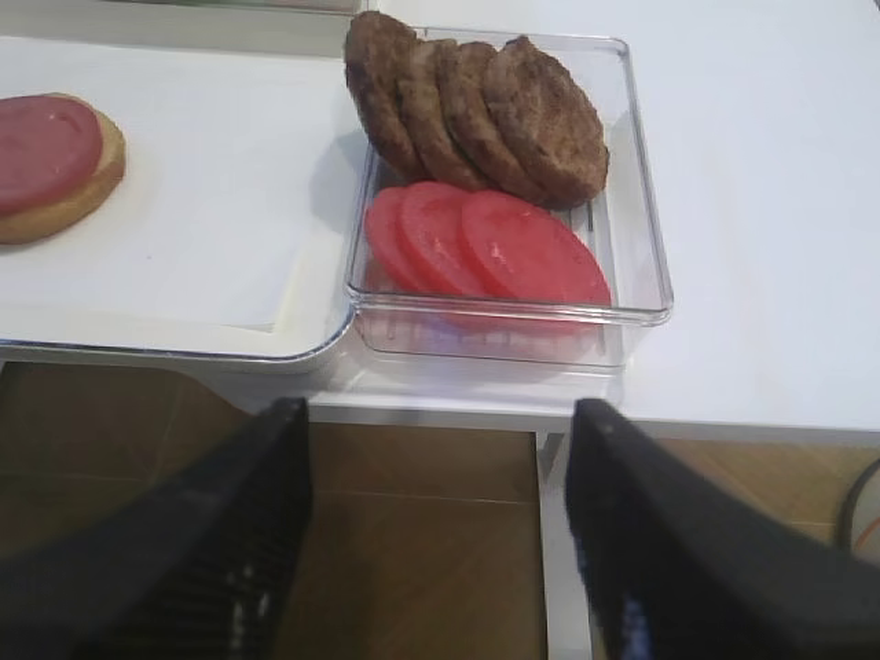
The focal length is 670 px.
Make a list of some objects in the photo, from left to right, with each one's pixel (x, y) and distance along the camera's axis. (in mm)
1. red tomato slice: [50, 146], 339 mm
2. white tray: [226, 234], 344 mm
3. brown burger patty: [377, 47], 315 mm
4. red tomato slice: [382, 217], 292 mm
5. brown burger patty: [424, 120], 312 mm
6. red tomato slice: [431, 211], 298 mm
7. brown burger patty: [461, 70], 325 mm
8. red tomato slice: [517, 248], 301 mm
9. brown burger patty: [549, 123], 343 mm
10. clear plastic container: [620, 226], 358 mm

